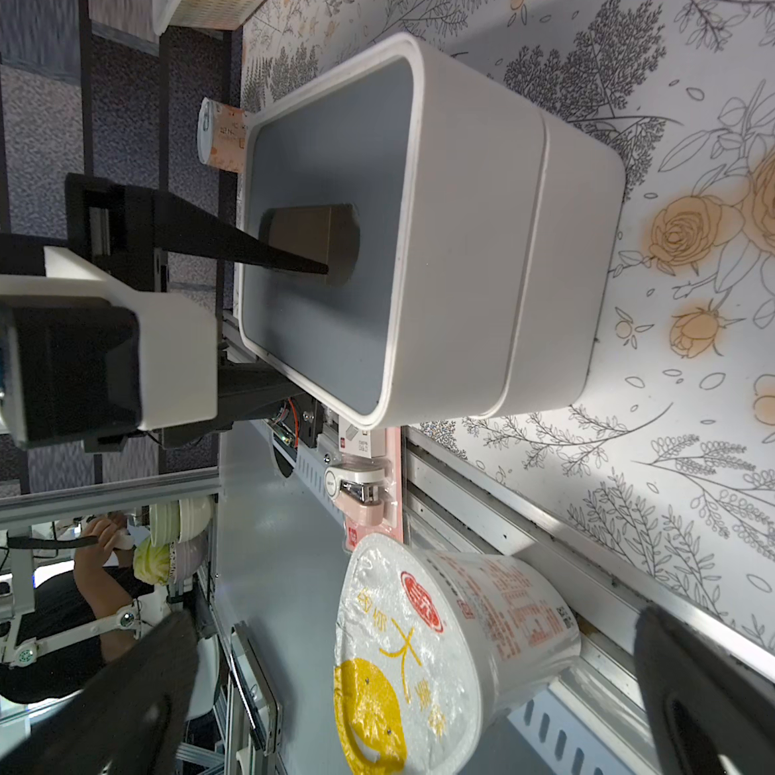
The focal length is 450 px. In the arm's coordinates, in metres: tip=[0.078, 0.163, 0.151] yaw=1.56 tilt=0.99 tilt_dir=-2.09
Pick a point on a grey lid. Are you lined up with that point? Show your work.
Grey lid: at (319, 152)
Going straight down, the gripper lands at: (700, 505)
Gap right in the picture ≈ -0.103 m
Gap up in the picture ≈ 0.137 m
Picture right, in the arm's axes = (cos(yaw), sin(yaw)) = (cos(1.56), sin(1.56)) = (0.011, 1.000)
Picture up, in the arm's axes = (-sin(yaw), cos(yaw)) = (-1.000, 0.011)
Move = gap right × picture right + gap up × picture up = -0.103 × (0.011, 1.000) + 0.137 × (-1.000, 0.011) = (-0.138, -0.101) m
New position = tip + move = (0.078, 0.163) + (-0.138, -0.101) = (-0.060, 0.062) m
Length of the move = √((-0.138)² + (-0.101)²) = 0.171 m
Lined up (within 0.02 m)? 0.171 ≥ 0.02, so no
